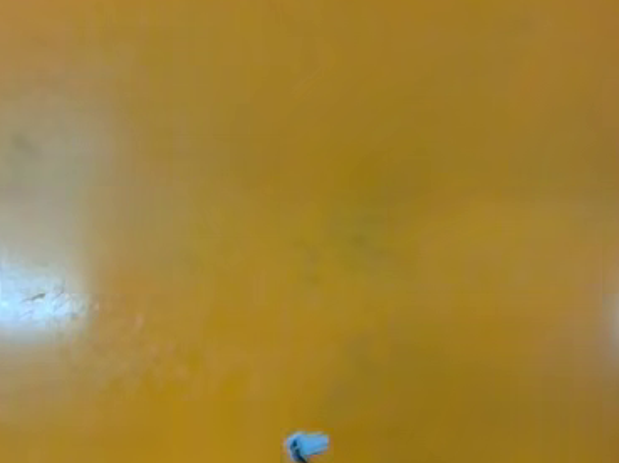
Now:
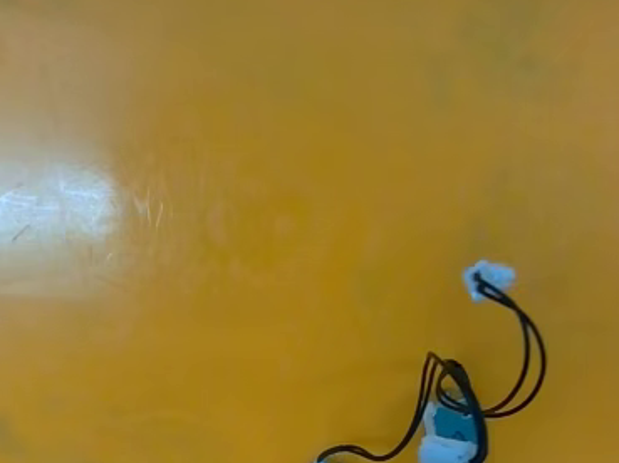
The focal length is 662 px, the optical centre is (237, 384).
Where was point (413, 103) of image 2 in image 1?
[290, 281]
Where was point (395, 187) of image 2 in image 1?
[274, 346]
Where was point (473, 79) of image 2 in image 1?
[340, 265]
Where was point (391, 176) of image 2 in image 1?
[271, 338]
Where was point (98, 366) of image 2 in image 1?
out of view
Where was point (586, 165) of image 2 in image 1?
[431, 337]
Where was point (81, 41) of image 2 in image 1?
[23, 217]
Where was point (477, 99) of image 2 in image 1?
[342, 281]
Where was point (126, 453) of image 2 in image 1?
out of view
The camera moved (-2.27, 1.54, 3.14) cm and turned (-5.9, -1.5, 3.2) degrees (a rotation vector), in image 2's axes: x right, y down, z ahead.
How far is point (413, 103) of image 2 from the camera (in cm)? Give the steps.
In image 1: (290, 281)
Lens distortion: small
Without the rotation = (290, 281) rotated by (5.9, 1.5, -3.2) degrees = (301, 206)
Shift in x = 301 - 413 = -112 px
Pixels from centre = 301 - 237 = 64 px
Depth = (focal length * move right - pixels from centre * move ahead) / shift = (662 * (-2.27) - 64 * 3.14) / (-112) = (-1502.74 - 200.96) / (-112) = -1703.7 / (-112) = 15.2 cm
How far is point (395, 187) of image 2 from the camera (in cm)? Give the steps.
In image 1: (274, 346)
Lens distortion: small
Without the rotation = (274, 346) rotated by (5.9, 1.5, -3.2) degrees = (288, 274)
Shift in x = 288 - 395 = -107 px
Pixels from centre = 288 - 237 = 51 px
Depth = (focal length * move right - pixels from centre * move ahead) / shift = (662 * (-2.27) - 51 * 3.14) / (-107) = (-1502.74 - 160.14) / (-107) = -1662.88 / (-107) = 15.5 cm
